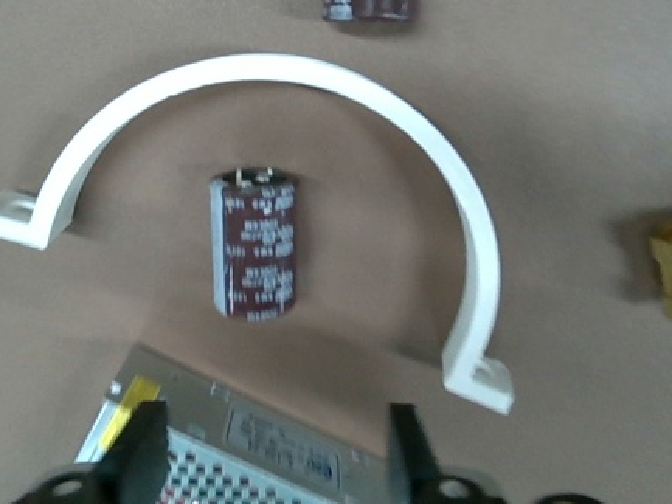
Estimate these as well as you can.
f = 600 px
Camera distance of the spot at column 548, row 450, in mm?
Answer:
259 mm
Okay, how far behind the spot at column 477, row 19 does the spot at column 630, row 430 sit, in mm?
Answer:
59 mm
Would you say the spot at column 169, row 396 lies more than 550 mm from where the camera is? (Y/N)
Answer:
N
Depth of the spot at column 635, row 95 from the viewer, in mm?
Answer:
207 mm
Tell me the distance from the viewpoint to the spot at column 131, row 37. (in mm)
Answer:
197 mm
